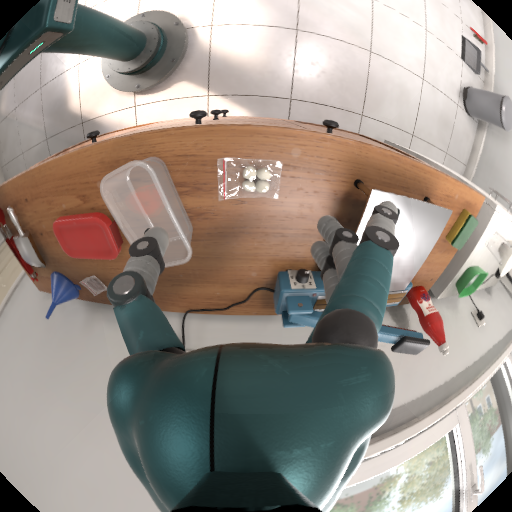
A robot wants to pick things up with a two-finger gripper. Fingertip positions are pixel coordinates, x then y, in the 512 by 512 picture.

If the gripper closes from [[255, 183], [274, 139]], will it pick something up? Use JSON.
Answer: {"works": false, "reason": "finger_hits_object"}

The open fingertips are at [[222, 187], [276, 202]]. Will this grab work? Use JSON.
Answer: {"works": false, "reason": "slips"}

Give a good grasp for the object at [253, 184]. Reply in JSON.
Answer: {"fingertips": [[234, 175], [277, 180]]}

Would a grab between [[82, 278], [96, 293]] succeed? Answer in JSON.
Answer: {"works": false, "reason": "misses"}

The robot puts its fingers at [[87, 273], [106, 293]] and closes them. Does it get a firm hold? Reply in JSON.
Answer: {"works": true}

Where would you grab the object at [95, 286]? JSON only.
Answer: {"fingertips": [[88, 275], [102, 291]]}

